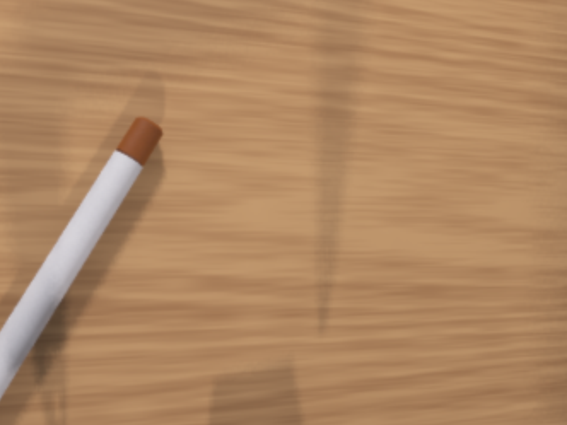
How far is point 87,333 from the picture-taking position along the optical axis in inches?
7.03

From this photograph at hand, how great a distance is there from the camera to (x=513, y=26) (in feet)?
0.77

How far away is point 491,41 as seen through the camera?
231 millimetres

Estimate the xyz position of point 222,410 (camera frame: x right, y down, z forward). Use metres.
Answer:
(-0.020, 0.064, 0.191)

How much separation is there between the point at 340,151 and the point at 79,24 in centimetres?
9.8

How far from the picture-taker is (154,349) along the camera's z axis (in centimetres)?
18.5

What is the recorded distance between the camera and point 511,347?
227 mm

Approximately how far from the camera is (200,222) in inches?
7.51

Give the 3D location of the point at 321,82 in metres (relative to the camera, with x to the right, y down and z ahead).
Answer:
(0.014, -0.047, 0.207)

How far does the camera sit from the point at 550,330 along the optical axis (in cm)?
23.4

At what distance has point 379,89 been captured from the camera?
8.43 inches
